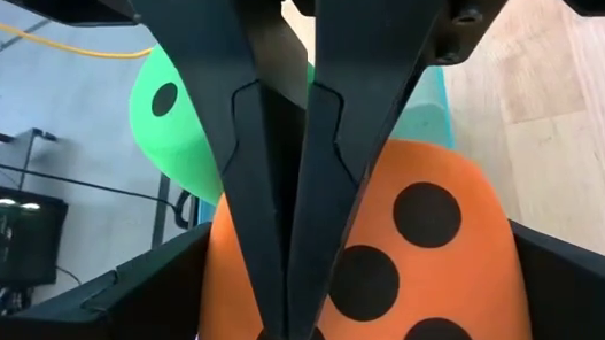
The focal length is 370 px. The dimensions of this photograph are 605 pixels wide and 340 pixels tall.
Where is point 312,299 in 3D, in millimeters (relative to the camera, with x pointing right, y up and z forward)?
(2, -25, 71)

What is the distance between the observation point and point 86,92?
2443mm

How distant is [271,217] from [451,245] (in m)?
0.047

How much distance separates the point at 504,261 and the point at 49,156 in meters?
2.890

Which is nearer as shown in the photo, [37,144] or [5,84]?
[37,144]

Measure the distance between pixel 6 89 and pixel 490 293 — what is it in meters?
4.087

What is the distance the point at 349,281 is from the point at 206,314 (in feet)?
0.115

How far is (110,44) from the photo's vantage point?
2.470m

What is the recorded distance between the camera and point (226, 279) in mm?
90

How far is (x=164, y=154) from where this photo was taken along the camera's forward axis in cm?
16.3

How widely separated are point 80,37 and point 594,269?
3318 mm

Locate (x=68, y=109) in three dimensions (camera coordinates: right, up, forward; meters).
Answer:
(-1.542, 0.398, 2.506)

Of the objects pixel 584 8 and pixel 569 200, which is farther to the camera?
pixel 569 200

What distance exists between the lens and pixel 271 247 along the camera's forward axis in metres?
0.070

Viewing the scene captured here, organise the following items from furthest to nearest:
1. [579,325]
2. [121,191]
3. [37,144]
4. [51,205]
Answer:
1. [37,144]
2. [51,205]
3. [121,191]
4. [579,325]

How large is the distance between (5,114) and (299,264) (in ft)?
12.627

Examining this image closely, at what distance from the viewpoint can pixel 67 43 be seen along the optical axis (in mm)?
2896

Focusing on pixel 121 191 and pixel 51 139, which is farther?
pixel 51 139

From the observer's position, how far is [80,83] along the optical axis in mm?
2526

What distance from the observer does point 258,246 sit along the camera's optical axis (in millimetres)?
71

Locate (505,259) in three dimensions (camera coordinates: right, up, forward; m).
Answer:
(0.048, -0.021, 0.086)

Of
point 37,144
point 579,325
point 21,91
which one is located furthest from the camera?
point 21,91

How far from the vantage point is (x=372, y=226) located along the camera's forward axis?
0.092 m
